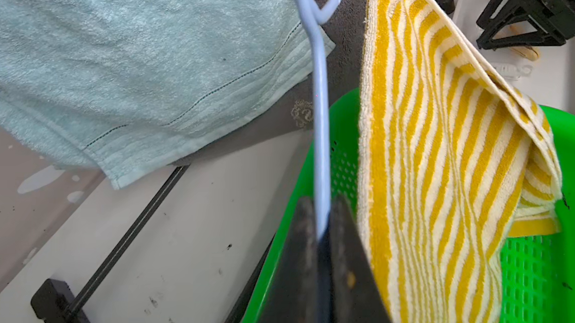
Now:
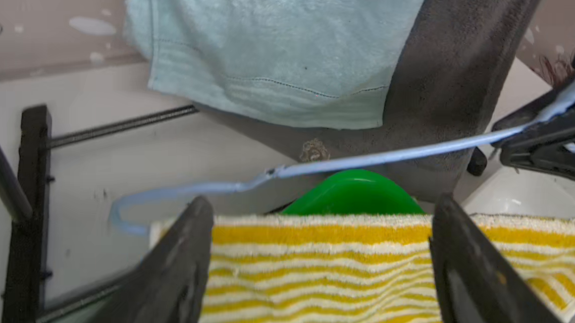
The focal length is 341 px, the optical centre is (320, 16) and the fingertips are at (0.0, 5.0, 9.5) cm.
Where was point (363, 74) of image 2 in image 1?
[272, 23]
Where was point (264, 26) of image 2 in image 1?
[151, 58]
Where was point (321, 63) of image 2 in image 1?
[232, 45]
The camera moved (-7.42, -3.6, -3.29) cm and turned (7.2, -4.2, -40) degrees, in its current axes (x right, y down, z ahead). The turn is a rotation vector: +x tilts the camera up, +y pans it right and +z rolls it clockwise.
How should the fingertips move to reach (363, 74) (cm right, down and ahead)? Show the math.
Same point in image 1: (272, 23)
Lens distortion: small
With the camera's turn undone = (272, 23) rotated by (-7.2, 4.2, 40) degrees = (288, 38)
Shift in x = 288 - 363 = -75 px
Pixels from centre = 288 - 320 = -32 px
Depth = (focal length * move right - pixels from centre * move ahead) / shift = (341 * (-7.42) - (-32) * (-3.29)) / (-75) = (-2530.22 - 105.28) / (-75) = -2635.5 / (-75) = 35.1 cm
Right of the camera ~ 4.4 cm
Down from the camera ~ 5.7 cm
From the fingertips = (right, down, depth) - fingertips = (4.4, 5.7, 35.1) - (0.0, 5.0, 9.5) = (4.4, 0.7, 25.6) cm
Is that point where the fingertips would close? no
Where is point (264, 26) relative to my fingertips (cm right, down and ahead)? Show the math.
Same point in image 1: (151, 58)
Lens distortion: small
With the camera's turn undone = (151, 58) rotated by (-7.2, 4.2, 40) degrees = (177, -11)
Shift in x = 177 - 264 = -87 px
Pixels from centre = 177 - 320 = -143 px
Depth = (focal length * move right - pixels from centre * move ahead) / shift = (341 * (-7.42) - (-143) * (-3.29)) / (-87) = (-2530.22 - 470.47) / (-87) = -3000.69 / (-87) = 34.5 cm
Right of the camera = (x - centre x) * depth / focal length = (264 - 320) * 34.5 / 341 = -5.7 cm
Down from the camera = (y - centre y) * depth / focal length = (26 - 16) * 34.5 / 341 = 1.0 cm
From the fingertips = (right, down, depth) - fingertips = (-5.7, 1.0, 34.5) - (0.0, 5.0, 9.5) = (-5.7, -4.0, 25.0) cm
Is that point where the fingertips would close? no
